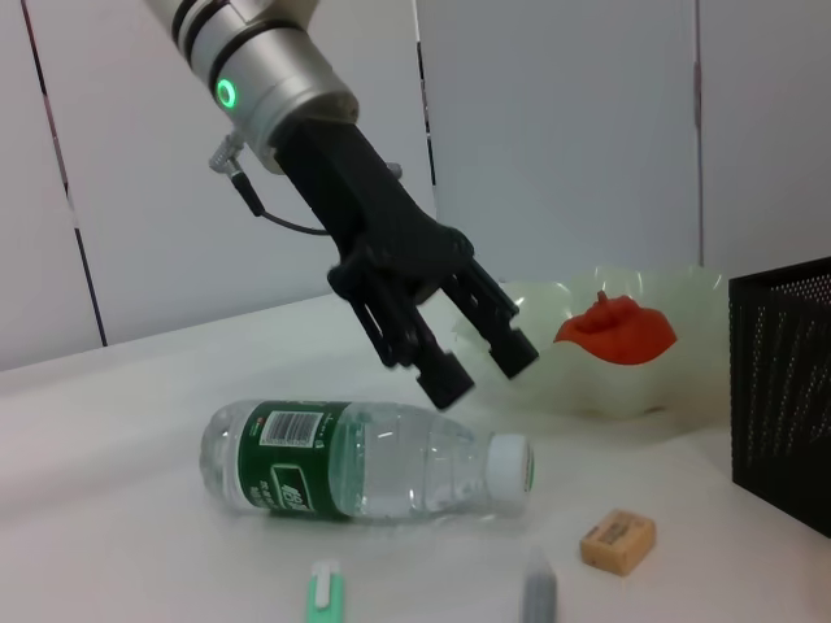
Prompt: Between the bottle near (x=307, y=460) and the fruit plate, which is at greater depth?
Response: fruit plate

